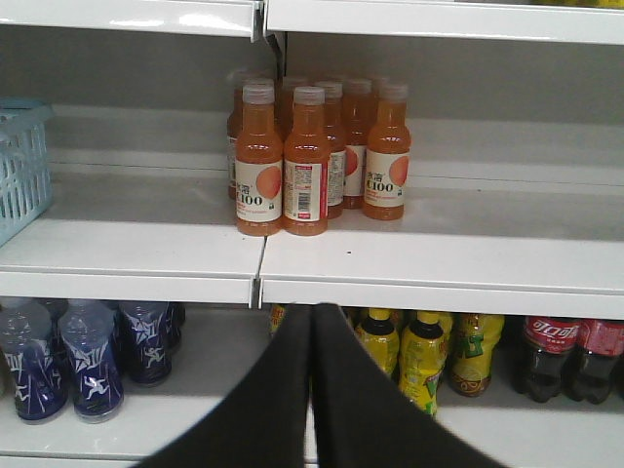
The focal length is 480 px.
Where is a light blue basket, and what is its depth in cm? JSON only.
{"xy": [24, 175], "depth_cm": 63.4}
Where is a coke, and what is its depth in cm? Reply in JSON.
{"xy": [549, 340], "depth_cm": 75.3}
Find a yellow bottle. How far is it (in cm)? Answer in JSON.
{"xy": [375, 331], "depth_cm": 68.5}
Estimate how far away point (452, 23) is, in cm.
44.7
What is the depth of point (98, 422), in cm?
73.2
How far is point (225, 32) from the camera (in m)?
0.448
